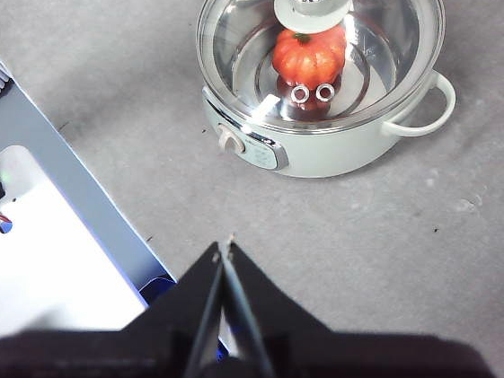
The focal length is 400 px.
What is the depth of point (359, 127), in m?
0.364
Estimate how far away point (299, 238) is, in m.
0.471
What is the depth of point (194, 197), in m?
0.514
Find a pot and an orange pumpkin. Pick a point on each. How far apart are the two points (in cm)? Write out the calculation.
Pot: pixel (391, 15), depth ≈ 44.2 cm
Orange pumpkin: pixel (309, 60), depth ≈ 42.4 cm
Difference in the image plane ≈ 10.7 cm
Depth difference = 44.2 − 42.4 = 1.8 cm
Straight-line distance = √(difference in the image plane² + depth difference²) = √(10.7² + 1.8²) = 10.9 cm
